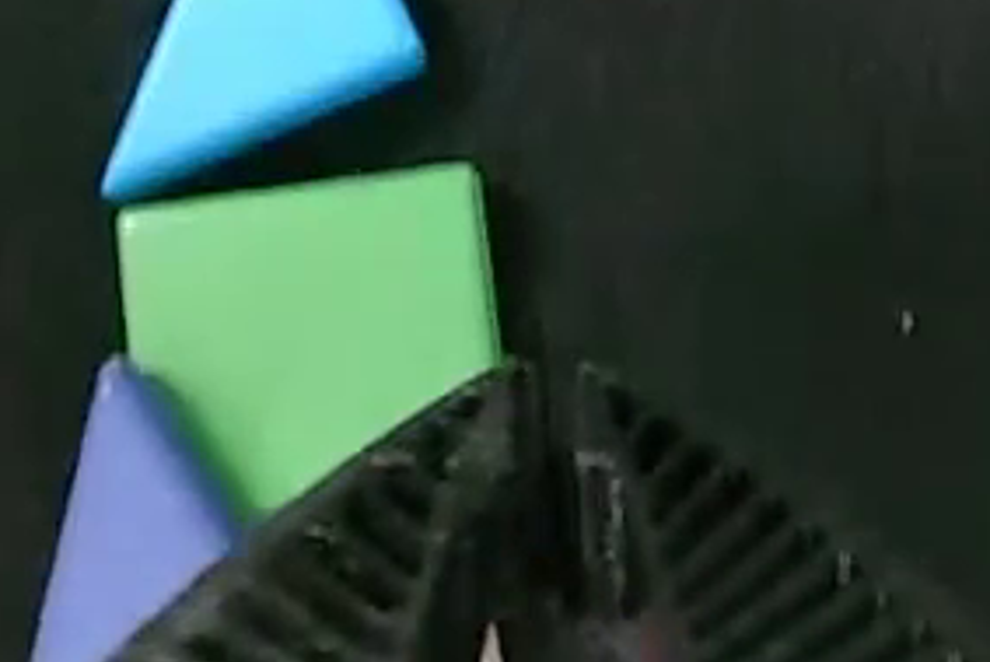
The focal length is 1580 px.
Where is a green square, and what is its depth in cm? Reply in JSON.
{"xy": [306, 306], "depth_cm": 15.9}
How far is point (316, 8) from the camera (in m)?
0.16
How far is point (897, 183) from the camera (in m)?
0.17
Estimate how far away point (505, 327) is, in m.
0.17
